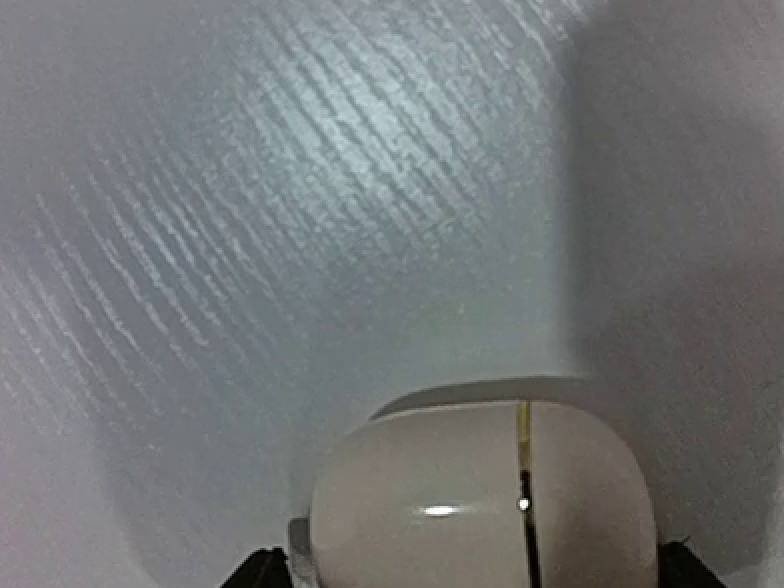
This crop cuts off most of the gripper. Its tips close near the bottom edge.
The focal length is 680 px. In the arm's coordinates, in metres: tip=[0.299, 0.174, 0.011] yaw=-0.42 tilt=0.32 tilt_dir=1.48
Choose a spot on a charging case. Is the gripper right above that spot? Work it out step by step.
Charging case: at (485, 533)
Spot straight below the gripper: (467, 583)
Error right in the picture ~ 0.004 m
Error up in the picture ~ 0.019 m
Picture right, in the arm's axes = (cos(yaw), sin(yaw)) = (cos(-0.42), sin(-0.42)) = (0.913, -0.408)
Picture up, in the arm's axes = (-sin(yaw), cos(yaw)) = (0.408, 0.913)
Move = error right * picture right + error up * picture up = 0.004 * (0.913, -0.408) + 0.019 * (0.408, 0.913) = (0.011, 0.016) m
Target = tip + move = (0.299, 0.174) + (0.011, 0.016) = (0.310, 0.190) m
Distance to move = sqrt(0.011**2 + 0.016**2) = 0.019 m
Lined up (within 0.02 m)? 0.019 < 0.02, so yes
